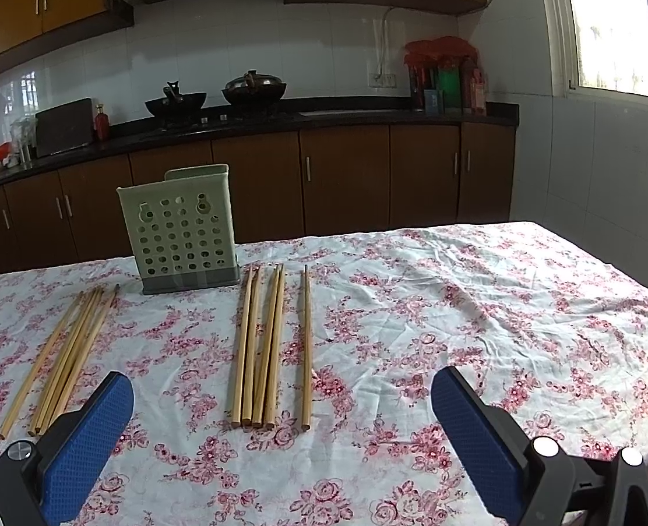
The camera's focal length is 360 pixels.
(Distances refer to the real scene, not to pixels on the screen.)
### dist the spot at pixel (256, 256) to the spot at pixel (32, 165)?
167.1 centimetres

### How far back from the lens is the spot at pixel (503, 348)?
30.8 centimetres

### Depth to the spot at pixel (256, 256), please.
51.8 centimetres

### Which is closer to the camera if you compare the spot at pixel (32, 165) and the spot at pixel (186, 456)?
the spot at pixel (186, 456)

### Can you tell how far the spot at pixel (29, 200) is from the camera?
130.2 centimetres

